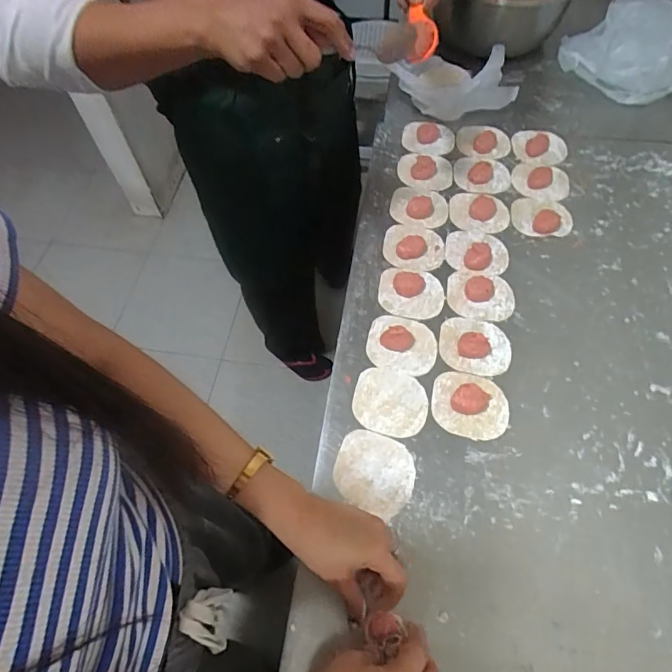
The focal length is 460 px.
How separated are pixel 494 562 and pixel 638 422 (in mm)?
235

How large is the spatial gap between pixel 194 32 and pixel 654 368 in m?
0.632

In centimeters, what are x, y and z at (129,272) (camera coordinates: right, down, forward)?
(-76.3, -23.5, 170.8)

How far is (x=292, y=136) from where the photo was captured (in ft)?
2.323

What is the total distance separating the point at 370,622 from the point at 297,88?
63.9cm

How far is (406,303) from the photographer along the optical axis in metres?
0.620

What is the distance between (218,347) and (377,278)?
0.967m

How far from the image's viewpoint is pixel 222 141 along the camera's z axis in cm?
72.9

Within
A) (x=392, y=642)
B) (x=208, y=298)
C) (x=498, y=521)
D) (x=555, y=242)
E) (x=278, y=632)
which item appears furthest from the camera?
(x=208, y=298)

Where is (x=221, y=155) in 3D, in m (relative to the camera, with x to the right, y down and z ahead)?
(-0.188, -0.296, 0.759)

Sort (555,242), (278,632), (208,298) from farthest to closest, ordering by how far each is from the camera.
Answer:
(208,298)
(278,632)
(555,242)

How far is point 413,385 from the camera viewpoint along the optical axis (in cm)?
55.7

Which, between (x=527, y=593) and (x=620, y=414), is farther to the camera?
(x=620, y=414)

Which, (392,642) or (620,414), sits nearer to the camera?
(392,642)

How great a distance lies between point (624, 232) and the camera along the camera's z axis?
666 mm

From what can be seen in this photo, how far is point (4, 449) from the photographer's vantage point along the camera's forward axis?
7.26 inches

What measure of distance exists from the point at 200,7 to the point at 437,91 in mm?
470

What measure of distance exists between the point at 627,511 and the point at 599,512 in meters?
0.028

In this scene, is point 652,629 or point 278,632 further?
point 278,632

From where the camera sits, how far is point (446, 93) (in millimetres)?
779

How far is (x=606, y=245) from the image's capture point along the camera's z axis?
25.73 inches

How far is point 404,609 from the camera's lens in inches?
17.21

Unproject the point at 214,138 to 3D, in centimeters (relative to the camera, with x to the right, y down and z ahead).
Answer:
(-19.4, -31.4, 73.5)
